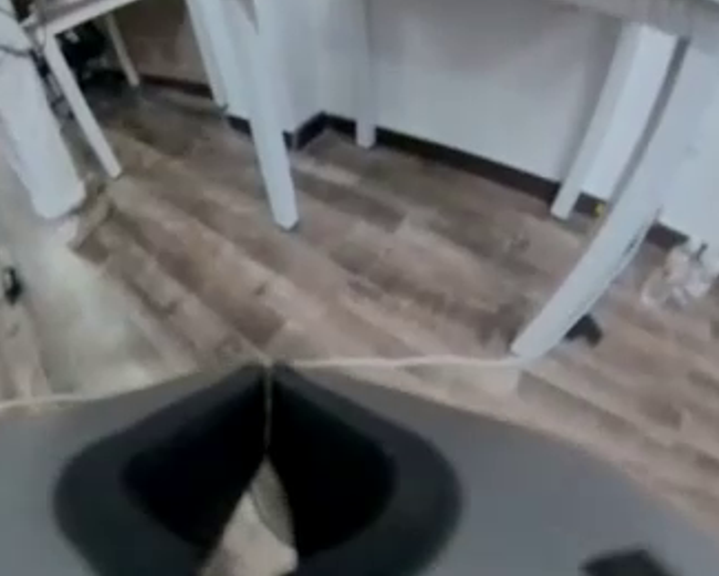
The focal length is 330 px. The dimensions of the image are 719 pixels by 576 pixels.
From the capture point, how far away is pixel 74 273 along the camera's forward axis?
864 millimetres

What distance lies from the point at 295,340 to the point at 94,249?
0.82 meters

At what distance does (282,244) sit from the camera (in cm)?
96.7

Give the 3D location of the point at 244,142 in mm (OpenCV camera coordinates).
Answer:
(-484, -622, 1267)

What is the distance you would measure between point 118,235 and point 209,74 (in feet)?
3.19

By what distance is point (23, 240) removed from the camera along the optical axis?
928mm

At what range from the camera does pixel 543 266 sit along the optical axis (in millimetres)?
927

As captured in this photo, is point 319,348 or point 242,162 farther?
point 242,162

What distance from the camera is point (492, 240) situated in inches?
38.59

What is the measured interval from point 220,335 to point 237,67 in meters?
0.66

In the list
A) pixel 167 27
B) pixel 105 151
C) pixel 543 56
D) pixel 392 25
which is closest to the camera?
pixel 543 56

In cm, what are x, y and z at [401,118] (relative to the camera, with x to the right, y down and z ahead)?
(17.3, -58.7, 109.1)

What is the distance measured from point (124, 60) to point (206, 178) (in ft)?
5.45

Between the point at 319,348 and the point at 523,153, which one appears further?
the point at 523,153

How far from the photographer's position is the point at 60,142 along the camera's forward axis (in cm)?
71.1

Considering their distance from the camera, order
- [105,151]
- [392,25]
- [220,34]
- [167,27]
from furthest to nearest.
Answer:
[167,27]
[105,151]
[220,34]
[392,25]

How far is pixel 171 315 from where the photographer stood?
81.8 centimetres

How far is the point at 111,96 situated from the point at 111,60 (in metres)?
0.43

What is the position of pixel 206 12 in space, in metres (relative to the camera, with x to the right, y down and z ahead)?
(-0.530, -1.030, 0.864)

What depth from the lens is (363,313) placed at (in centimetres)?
85.3

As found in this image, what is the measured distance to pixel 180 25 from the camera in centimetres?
119.3

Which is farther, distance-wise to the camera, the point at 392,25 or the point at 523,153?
the point at 523,153

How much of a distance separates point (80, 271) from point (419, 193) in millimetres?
1192
